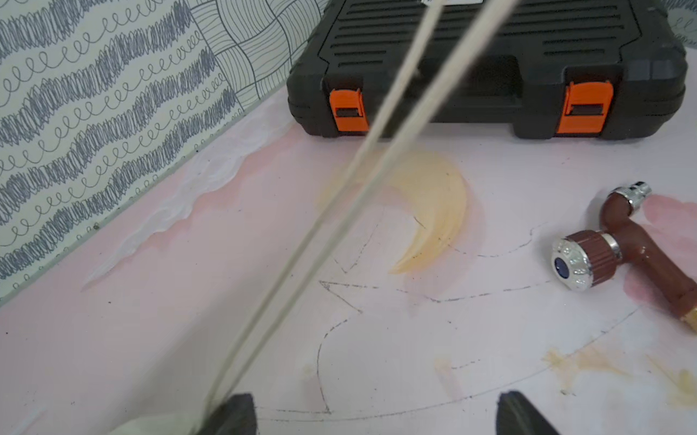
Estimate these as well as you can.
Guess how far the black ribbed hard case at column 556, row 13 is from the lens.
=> ~341 millimeters
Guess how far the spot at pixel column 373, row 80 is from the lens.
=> ~356 millimeters
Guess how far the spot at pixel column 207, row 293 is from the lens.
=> ~358 millimeters
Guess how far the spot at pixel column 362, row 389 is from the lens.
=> ~272 millimeters
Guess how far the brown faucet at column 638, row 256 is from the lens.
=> ~250 millimeters
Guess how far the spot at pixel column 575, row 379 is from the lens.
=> ~237 millimeters
